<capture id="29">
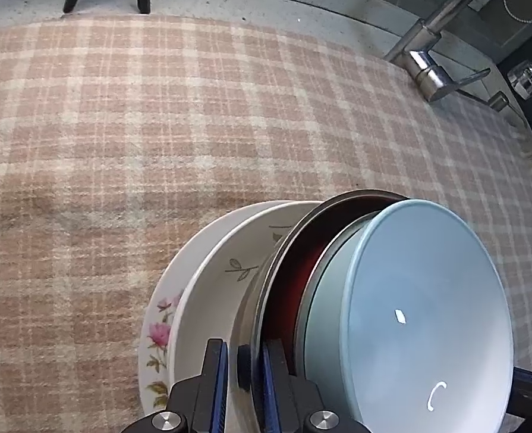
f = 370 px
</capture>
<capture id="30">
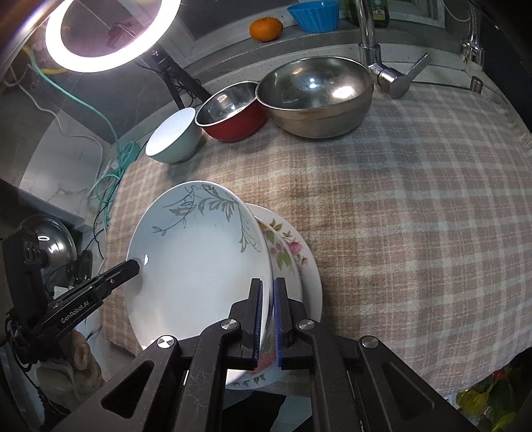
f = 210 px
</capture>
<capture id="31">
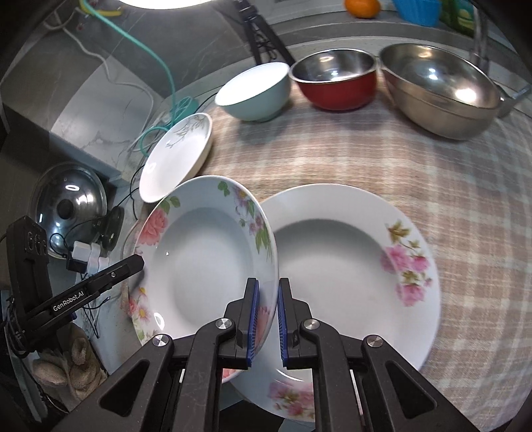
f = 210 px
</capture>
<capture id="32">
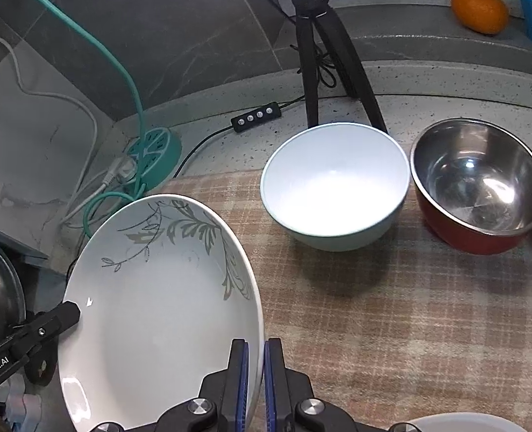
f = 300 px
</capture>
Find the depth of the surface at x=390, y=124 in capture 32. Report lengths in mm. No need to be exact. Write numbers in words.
Three hundred twenty-nine millimetres.

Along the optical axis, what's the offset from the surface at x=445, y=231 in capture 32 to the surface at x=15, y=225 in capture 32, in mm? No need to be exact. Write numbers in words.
One hundred seventy-one millimetres.

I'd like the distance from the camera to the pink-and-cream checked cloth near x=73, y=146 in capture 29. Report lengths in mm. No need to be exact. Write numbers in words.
Two hundred fifteen millimetres.

